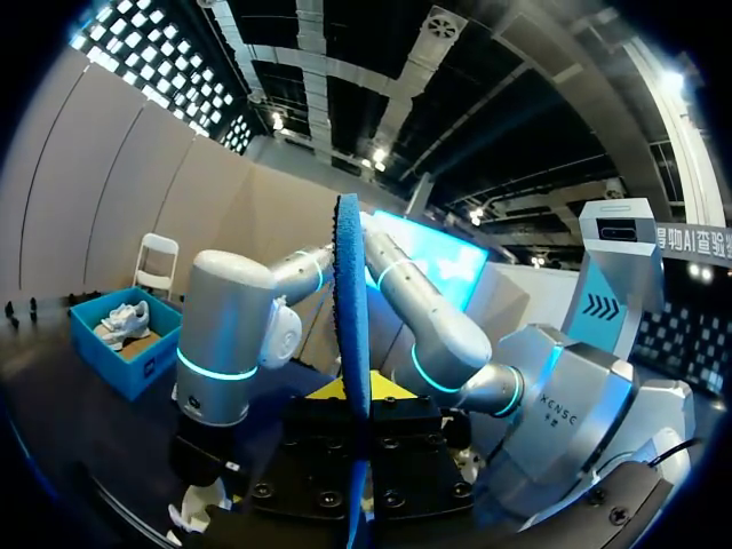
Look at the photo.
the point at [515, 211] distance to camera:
5.94 m
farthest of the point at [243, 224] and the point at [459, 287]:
the point at [243, 224]
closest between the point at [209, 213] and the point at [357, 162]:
the point at [209, 213]
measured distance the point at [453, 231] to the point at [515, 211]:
2.35 m
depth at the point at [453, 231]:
7.78 m
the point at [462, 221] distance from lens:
7.59 m
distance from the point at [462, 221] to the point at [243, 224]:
7.15 m
